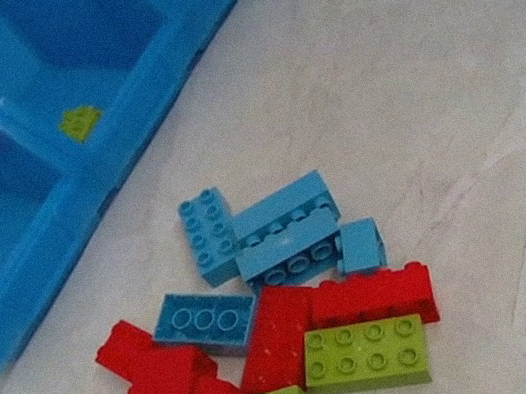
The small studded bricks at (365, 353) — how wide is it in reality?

3.4 centimetres

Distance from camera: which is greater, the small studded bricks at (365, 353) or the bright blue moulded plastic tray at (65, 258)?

The bright blue moulded plastic tray

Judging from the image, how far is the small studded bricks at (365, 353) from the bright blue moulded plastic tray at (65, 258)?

23.5 centimetres

